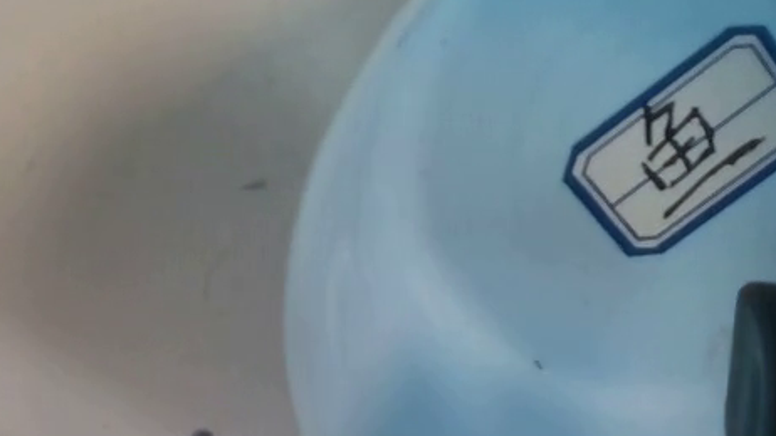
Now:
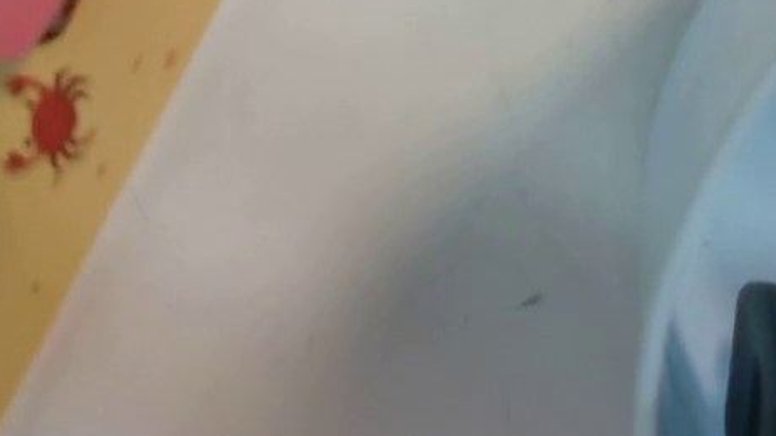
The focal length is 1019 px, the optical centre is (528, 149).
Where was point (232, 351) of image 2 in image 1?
out of view
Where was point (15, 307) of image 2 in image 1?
out of view
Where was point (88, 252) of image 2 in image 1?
out of view
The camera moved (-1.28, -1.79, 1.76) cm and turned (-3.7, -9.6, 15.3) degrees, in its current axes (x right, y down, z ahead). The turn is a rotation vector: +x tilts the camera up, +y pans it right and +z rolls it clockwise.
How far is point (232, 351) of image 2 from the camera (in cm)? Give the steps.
Same point in image 1: out of view, so can't triangulate
Depth ≈ 14.4 cm
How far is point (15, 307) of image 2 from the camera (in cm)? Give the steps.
Same point in image 1: out of view, so can't triangulate
Depth ≈ 13.6 cm
